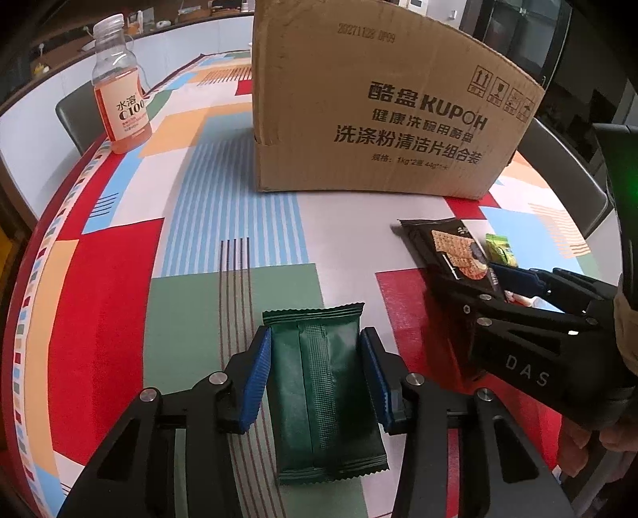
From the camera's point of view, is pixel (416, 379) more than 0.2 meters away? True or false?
false
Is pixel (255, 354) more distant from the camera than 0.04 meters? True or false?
true
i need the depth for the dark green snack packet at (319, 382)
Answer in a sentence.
The depth of the dark green snack packet at (319, 382) is 0.106 meters.
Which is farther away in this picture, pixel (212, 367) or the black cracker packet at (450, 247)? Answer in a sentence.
Checking pixel (212, 367) against the black cracker packet at (450, 247), the farther from the camera turns out to be the black cracker packet at (450, 247).
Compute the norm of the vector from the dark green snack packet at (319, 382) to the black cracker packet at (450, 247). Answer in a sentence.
In the real scene, the dark green snack packet at (319, 382) and the black cracker packet at (450, 247) are separated by 0.126 meters, point to point.
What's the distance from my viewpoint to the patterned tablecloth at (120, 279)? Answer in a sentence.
The patterned tablecloth at (120, 279) sits 0.130 meters from the camera.
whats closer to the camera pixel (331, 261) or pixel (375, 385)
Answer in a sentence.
Between pixel (331, 261) and pixel (375, 385), the one that comes first in depth is pixel (375, 385).
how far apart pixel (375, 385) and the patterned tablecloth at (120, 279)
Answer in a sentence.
Going straight from pixel (375, 385) to the patterned tablecloth at (120, 279) covers 0.170 meters.
